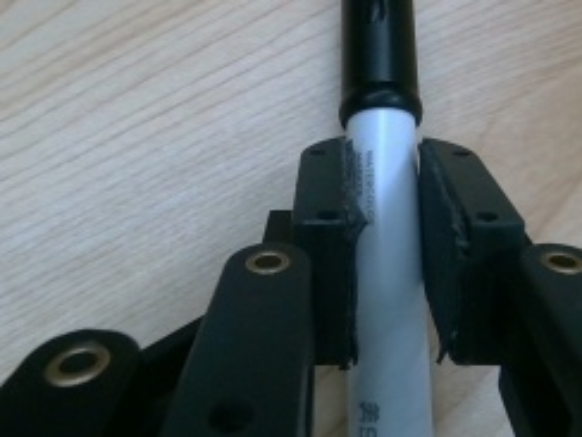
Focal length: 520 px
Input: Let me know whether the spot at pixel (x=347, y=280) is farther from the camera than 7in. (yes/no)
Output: no
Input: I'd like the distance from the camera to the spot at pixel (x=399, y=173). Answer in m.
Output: 0.096m
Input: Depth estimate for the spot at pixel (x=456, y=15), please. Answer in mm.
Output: 124mm
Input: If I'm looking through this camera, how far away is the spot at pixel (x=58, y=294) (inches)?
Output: 4.4in
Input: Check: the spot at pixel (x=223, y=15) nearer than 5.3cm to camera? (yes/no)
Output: no
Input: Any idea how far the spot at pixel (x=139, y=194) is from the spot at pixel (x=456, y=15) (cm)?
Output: 8.7cm
